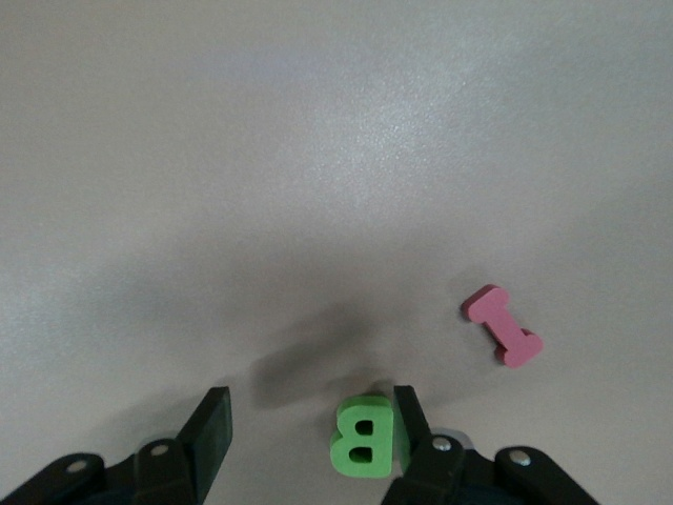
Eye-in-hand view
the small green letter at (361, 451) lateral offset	2.0 cm right
